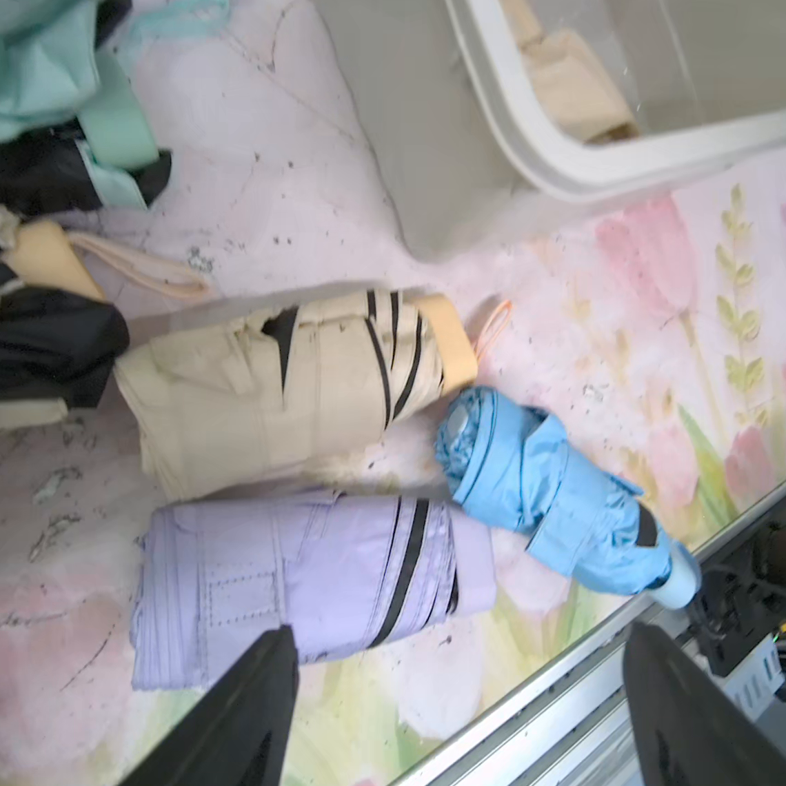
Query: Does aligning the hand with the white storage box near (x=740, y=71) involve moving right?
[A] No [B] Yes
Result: B
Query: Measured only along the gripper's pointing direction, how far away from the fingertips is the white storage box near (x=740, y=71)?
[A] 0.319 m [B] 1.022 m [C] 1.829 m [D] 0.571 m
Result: A
